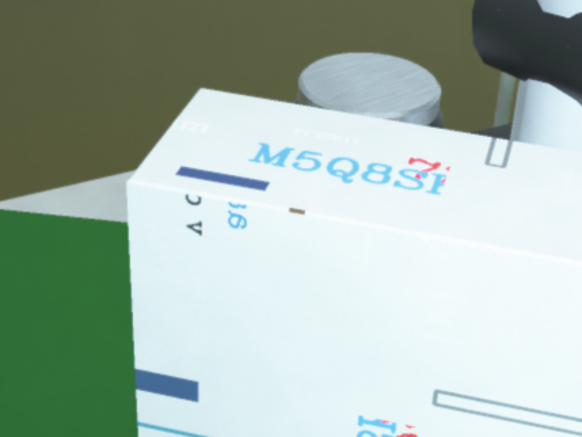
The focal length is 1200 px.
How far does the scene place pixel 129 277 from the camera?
633mm

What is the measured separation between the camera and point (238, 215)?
329 mm

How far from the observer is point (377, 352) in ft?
1.118

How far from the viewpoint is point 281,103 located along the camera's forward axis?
1.233 feet

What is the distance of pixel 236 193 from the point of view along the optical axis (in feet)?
1.082

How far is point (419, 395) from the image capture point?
34.5 centimetres

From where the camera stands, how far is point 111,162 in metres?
2.493
